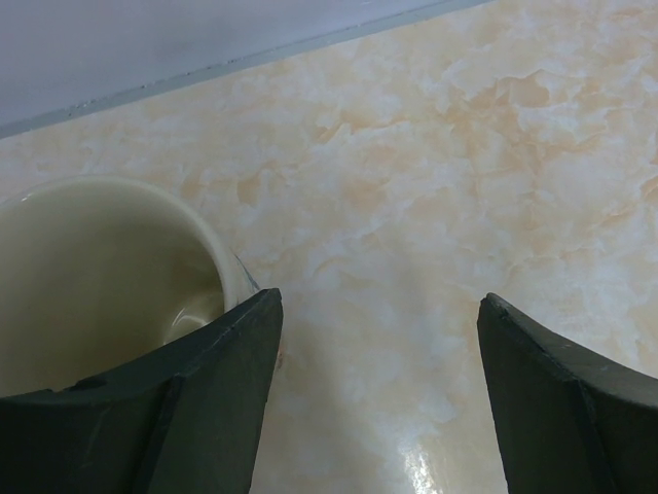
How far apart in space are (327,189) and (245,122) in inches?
2.95

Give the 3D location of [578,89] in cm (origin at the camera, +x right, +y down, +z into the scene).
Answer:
(17.3, -11.0, 29.0)

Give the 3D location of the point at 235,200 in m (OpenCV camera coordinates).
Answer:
(-0.058, -0.030, 0.291)

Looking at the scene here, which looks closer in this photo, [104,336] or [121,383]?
[121,383]

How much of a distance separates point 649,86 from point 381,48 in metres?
0.189

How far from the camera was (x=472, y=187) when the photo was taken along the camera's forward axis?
278mm

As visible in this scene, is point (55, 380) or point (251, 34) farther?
point (251, 34)

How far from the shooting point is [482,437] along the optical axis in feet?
0.780

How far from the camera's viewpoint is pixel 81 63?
1.008 feet

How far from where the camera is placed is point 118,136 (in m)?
0.312

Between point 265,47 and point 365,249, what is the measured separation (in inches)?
6.57

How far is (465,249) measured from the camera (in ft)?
0.878

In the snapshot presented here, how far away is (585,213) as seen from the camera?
266 millimetres

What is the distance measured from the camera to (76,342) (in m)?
0.193

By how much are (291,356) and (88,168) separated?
184 mm

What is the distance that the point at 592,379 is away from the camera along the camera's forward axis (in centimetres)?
7.4

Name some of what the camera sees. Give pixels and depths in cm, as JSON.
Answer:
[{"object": "cup", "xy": [76, 279], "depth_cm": 18.0}]

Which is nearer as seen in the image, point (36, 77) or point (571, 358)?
point (571, 358)
